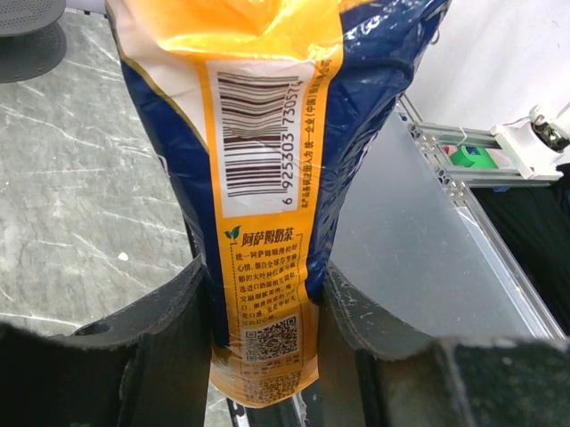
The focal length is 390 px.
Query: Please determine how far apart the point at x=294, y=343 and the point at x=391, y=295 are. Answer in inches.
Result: 17.2 in
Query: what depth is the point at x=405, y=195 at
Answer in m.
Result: 0.673 m
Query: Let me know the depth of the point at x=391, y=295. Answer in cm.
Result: 52.5 cm
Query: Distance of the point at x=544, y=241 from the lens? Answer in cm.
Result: 88.2 cm
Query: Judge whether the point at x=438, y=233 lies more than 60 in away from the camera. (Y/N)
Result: N
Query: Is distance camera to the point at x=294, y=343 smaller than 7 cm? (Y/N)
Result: N
